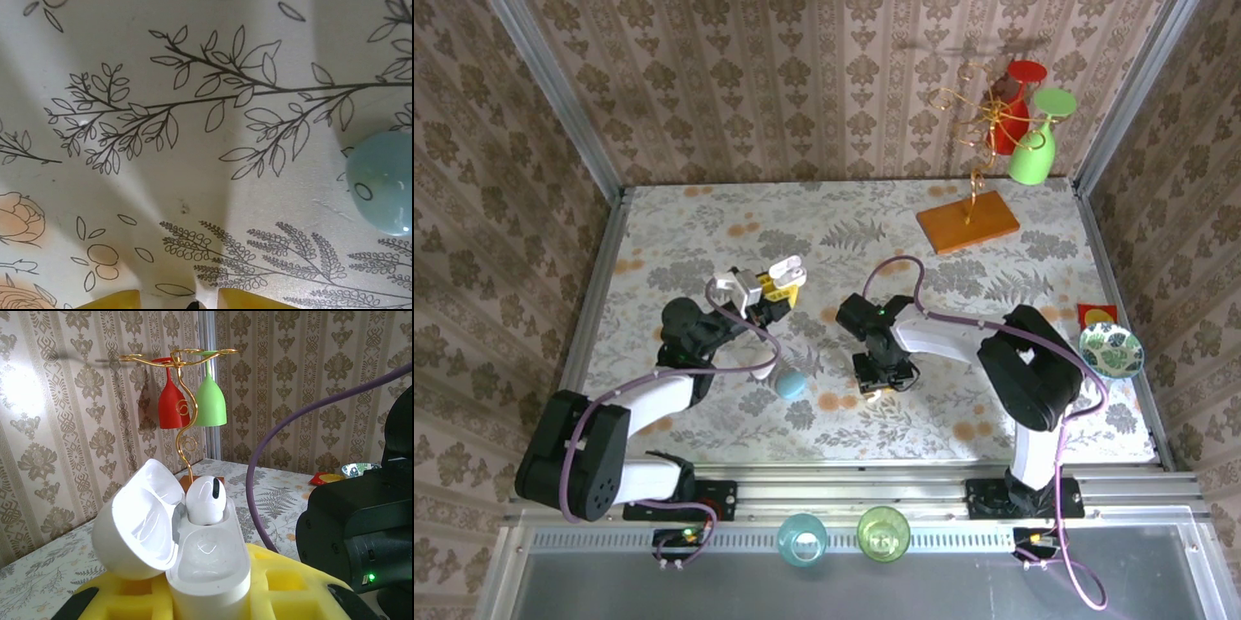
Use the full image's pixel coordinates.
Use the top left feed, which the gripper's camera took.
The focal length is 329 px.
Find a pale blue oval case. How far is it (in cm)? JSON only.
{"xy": [394, 182], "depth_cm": 6.1}
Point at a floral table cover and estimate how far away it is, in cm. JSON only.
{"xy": [157, 80], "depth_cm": 6.7}
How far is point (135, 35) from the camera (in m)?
0.063
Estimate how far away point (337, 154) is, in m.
0.071
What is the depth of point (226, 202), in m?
0.079
